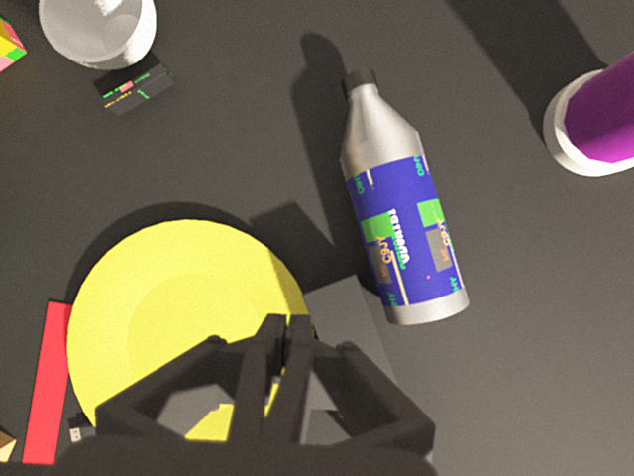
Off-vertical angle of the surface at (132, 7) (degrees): 46 deg
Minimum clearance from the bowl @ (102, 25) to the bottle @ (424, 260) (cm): 18 cm
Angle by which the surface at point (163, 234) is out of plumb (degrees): 76 deg
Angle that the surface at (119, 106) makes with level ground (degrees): 88 deg
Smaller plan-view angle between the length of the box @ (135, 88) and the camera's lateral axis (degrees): 28 deg
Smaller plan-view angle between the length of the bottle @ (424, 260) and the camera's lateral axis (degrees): 74 deg
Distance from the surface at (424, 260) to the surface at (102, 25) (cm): 39 cm
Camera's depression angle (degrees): 86 deg
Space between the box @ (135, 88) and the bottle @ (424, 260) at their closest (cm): 17 cm
